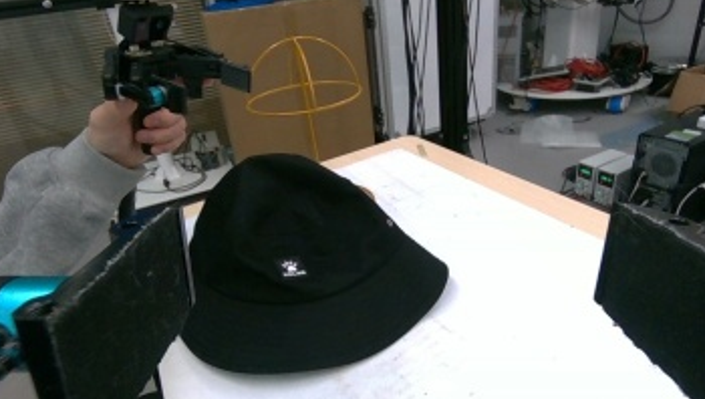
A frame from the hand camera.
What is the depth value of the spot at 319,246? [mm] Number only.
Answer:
481
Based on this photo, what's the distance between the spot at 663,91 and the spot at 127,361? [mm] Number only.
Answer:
3753
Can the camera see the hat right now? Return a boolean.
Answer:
True
